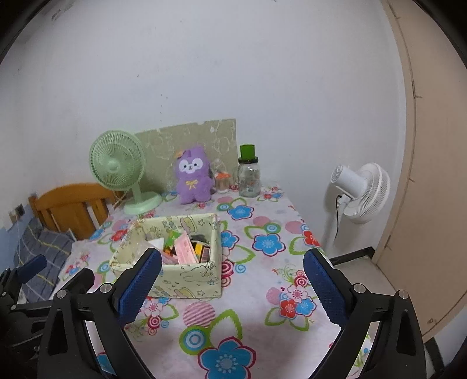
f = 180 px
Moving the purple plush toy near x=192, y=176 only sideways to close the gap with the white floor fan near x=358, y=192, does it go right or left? right
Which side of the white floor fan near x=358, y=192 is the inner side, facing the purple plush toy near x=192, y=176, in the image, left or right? left
